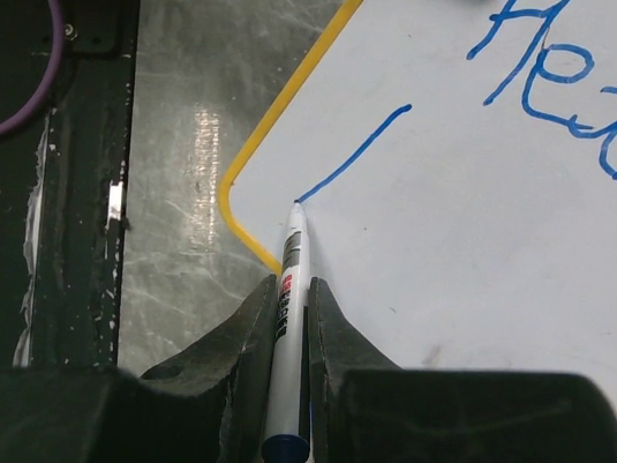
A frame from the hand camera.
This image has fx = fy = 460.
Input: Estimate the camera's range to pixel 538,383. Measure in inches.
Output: 1.3 inches.
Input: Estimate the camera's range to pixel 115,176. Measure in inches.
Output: 14.0 inches.
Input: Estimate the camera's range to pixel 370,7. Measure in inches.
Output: 7.2 inches.
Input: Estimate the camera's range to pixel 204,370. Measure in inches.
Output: 3.1 inches.
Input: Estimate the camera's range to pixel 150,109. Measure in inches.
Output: 14.3 inches.
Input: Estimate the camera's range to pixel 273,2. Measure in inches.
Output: 14.8 inches.
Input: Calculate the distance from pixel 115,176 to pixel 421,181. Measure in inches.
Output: 10.1 inches.
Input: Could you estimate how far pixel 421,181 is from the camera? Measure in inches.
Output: 7.7 inches.
